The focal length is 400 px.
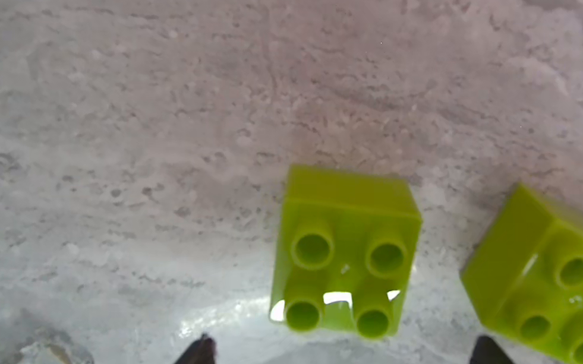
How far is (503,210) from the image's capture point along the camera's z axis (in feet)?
0.351

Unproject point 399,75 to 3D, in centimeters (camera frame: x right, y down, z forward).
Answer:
(2.7, -2.5, 9.5)

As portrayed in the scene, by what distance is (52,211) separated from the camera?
117 millimetres

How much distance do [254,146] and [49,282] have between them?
71mm

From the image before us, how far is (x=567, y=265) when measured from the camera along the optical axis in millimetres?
91

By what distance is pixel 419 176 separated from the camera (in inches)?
4.15

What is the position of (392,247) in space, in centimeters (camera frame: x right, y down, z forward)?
(2.4, 1.4, 9.2)

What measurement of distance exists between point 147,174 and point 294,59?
0.048m

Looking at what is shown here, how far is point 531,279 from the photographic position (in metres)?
0.094

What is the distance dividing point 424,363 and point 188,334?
0.243 feet

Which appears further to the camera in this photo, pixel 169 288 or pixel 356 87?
pixel 169 288

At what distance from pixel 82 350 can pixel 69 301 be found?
16 mm

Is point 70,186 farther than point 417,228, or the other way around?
point 70,186

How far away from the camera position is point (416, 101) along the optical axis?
0.097 m

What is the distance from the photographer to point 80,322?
0.131 metres

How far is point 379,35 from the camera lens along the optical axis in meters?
0.092
